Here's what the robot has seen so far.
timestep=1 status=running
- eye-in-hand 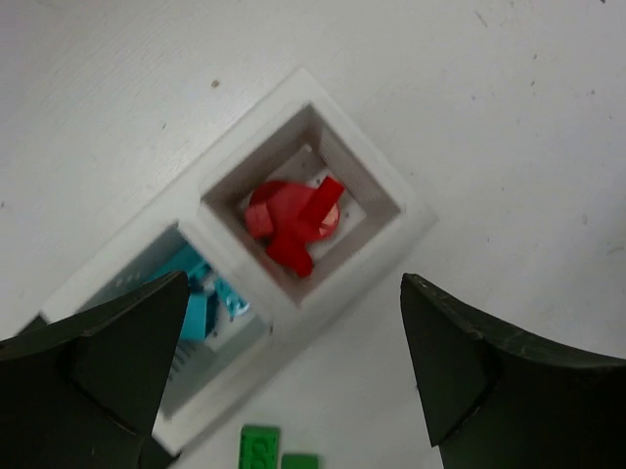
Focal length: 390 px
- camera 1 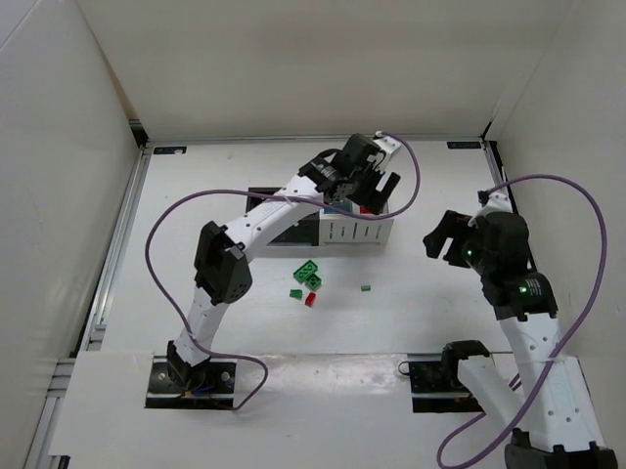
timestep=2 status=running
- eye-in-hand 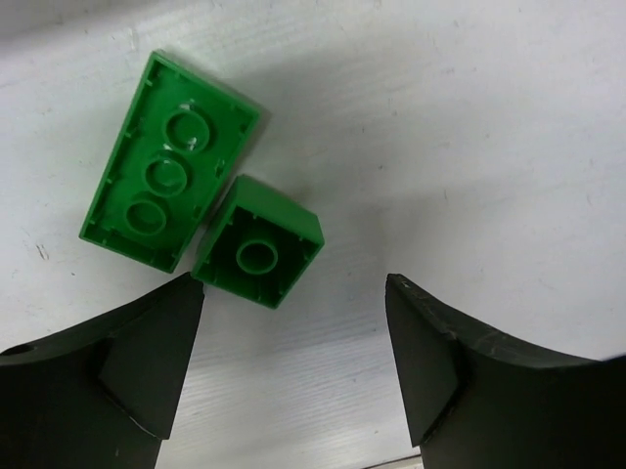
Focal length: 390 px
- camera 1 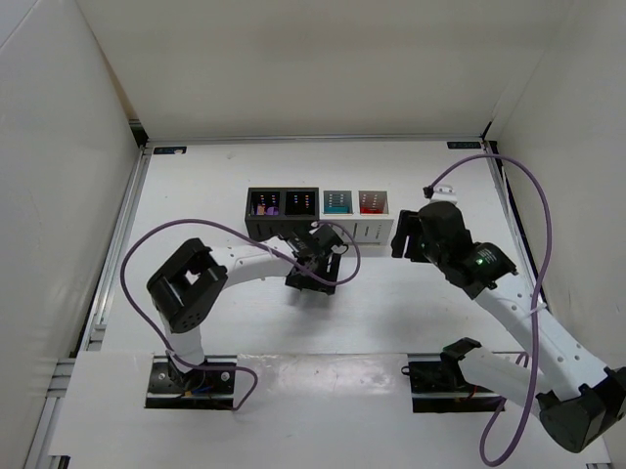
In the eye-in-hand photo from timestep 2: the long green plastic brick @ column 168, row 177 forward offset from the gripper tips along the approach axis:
0.9 cm
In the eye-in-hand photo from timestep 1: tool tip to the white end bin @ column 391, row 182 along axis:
6.5 cm
